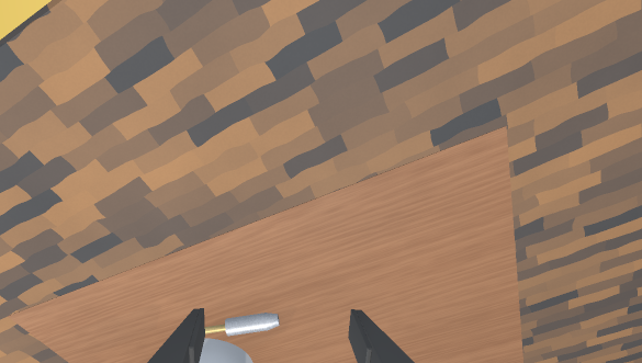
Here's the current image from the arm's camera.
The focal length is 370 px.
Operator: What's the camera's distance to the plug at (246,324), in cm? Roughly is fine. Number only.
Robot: 20
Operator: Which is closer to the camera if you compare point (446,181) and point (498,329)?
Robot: point (446,181)
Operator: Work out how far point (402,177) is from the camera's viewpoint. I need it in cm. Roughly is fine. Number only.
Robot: 18
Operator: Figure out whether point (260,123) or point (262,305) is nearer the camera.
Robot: point (260,123)
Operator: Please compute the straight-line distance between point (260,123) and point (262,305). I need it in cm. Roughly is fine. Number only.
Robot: 11
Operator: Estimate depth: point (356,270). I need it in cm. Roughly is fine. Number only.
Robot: 20
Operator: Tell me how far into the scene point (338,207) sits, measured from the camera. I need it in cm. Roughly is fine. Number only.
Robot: 18
